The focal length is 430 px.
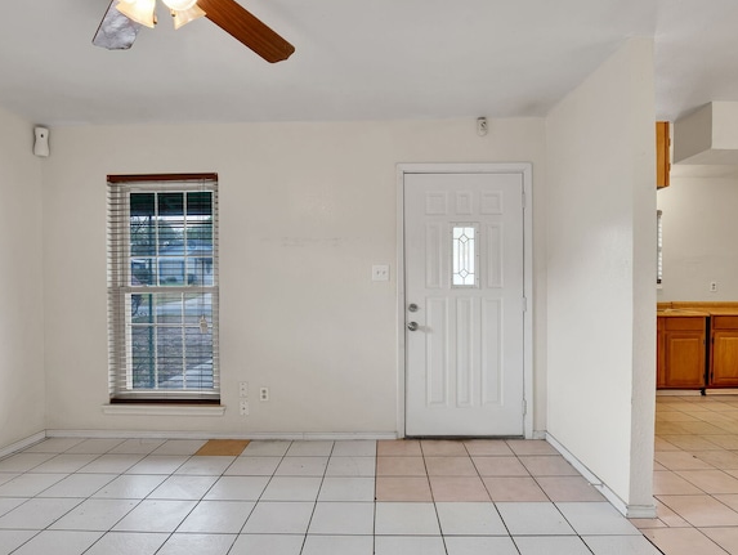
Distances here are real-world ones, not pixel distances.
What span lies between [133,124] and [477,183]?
8.70ft

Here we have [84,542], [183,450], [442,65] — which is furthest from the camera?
[183,450]

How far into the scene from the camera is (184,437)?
10.9 ft

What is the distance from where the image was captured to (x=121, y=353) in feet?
11.3

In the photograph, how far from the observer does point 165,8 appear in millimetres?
1986

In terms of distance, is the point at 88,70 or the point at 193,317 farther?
the point at 193,317

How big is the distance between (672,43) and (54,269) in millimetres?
4315

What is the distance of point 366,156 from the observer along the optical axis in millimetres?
3296

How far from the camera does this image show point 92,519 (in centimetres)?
221

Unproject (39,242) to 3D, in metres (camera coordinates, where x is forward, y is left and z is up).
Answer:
(3.37, 2.52, 0.26)

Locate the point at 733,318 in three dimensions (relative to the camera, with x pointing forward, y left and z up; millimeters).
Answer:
(4371, -3712, -422)

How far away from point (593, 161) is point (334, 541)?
2.48 m

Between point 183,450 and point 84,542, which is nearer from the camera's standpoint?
point 84,542

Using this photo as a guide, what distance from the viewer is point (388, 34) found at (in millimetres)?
2154

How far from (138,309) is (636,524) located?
11.7 ft

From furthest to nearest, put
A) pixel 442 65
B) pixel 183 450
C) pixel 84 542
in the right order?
pixel 183 450
pixel 442 65
pixel 84 542

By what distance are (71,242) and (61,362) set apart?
934 mm

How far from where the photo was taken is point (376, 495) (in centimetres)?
244

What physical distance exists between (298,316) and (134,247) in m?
1.42

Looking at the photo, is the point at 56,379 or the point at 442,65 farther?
the point at 56,379

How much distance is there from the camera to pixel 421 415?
327 centimetres

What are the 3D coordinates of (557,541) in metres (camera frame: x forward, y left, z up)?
(1.99, -0.88, -1.24)

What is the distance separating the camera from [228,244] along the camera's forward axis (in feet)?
10.9
